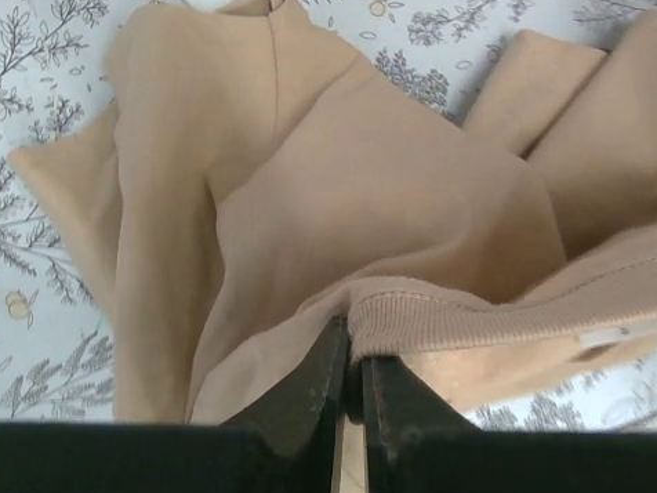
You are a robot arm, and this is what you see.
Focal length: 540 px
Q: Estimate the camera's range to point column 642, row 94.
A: 0.249 m
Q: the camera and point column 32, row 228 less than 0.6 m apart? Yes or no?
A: yes
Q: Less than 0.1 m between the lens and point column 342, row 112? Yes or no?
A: no
